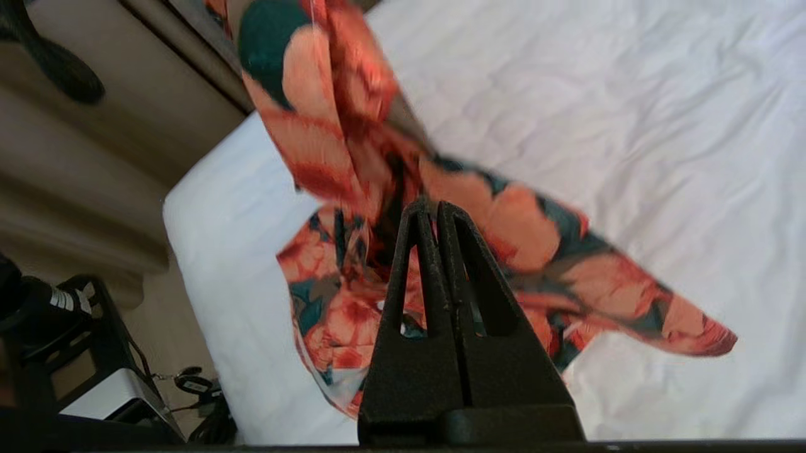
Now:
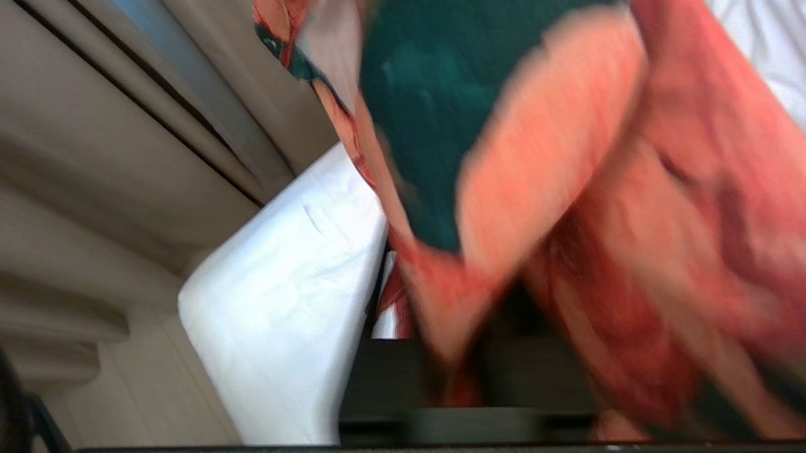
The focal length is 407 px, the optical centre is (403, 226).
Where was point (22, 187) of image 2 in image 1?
[56, 108]
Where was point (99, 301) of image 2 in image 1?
[140, 232]
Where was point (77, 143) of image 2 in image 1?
[100, 66]
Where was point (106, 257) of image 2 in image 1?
[136, 184]
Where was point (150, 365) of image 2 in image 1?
[183, 297]
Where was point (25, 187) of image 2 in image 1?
[59, 109]
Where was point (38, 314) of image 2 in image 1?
[83, 235]
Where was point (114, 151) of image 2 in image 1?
[136, 78]
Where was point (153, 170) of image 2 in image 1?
[175, 100]
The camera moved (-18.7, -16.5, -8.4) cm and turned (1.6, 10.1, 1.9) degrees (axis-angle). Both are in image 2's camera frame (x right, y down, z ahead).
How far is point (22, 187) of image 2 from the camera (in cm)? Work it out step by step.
Match in image 1: (56, 108)
Lens distortion: small
With the camera's turn undone = (56, 108) rotated by (-1.6, -10.1, -1.9) degrees = (-92, 113)
Parallax in x = -92 - 22 = -114 px
Pixels from centre = -92 - 403 = -495 px
Depth = (focal length * move right - pixels from centre * move ahead) / parallax = (407 * (-18.7) - (-495) * (-8.4)) / (-114) = (-7610.9 - 4158) / (-114) = -11768.9 / (-114) = 103.2 cm
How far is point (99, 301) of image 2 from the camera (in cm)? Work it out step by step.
Match in image 1: (140, 232)
Lens distortion: small
With the camera's turn undone = (140, 232) rotated by (-1.6, -10.1, -1.9) degrees = (24, 256)
Parallax in x = 24 - 99 = -75 px
Pixels from centre = 24 - 403 = -379 px
Depth = (focal length * move right - pixels from centre * move ahead) / parallax = (407 * (-18.7) - (-379) * (-8.4)) / (-75) = (-7610.9 - 3183.6) / (-75) = -10794.5 / (-75) = 143.9 cm
